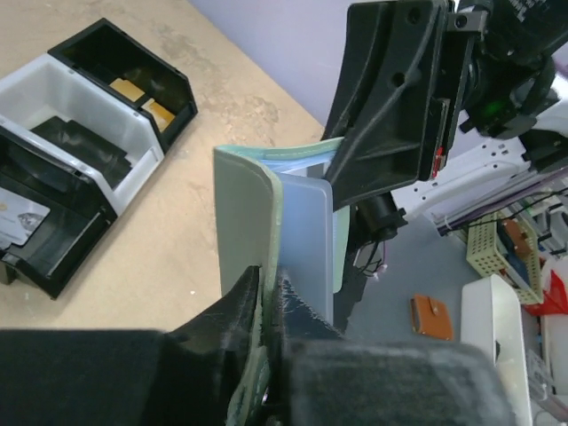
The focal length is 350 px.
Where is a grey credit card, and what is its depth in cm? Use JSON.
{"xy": [22, 215], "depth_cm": 39.5}
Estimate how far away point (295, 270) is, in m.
0.151
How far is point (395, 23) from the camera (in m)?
0.182
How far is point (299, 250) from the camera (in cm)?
15.2
